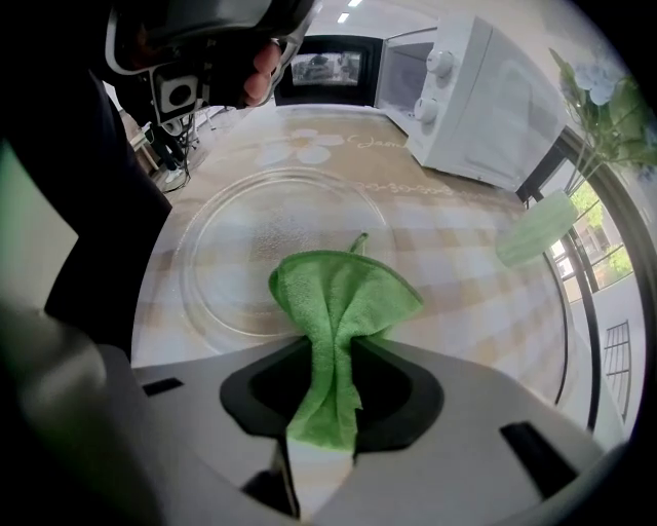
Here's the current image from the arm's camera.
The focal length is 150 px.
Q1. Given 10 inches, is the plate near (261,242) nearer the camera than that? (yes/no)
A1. Yes.

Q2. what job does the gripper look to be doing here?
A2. Wiping down a glass plate.

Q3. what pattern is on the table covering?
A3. It has a beige and white check, with a pale flower and some lettering on a tan area.

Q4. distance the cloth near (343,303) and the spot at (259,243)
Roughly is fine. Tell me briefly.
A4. Roughly 4 inches in a straight line.

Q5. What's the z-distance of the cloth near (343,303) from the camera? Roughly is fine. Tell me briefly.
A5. Its depth is about 4 inches.

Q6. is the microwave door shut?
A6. No, it's open.

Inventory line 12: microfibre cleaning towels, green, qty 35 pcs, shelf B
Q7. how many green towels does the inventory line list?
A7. 35 pcs

